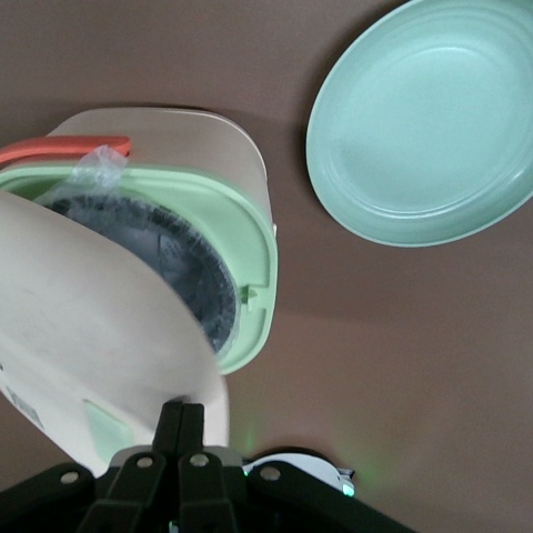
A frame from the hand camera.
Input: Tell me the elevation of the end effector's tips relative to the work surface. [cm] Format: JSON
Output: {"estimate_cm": 26.5}
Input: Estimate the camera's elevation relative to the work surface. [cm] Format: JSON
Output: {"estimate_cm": 35.9}
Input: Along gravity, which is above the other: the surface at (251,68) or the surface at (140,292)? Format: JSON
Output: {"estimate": "surface at (140,292)"}
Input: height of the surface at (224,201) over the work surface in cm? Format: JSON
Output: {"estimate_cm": 15.8}
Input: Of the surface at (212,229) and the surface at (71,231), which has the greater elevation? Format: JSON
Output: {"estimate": "surface at (71,231)"}
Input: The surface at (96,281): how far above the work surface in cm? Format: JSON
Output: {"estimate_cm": 23.5}
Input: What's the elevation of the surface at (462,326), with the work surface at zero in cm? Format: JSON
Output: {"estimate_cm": 0.0}
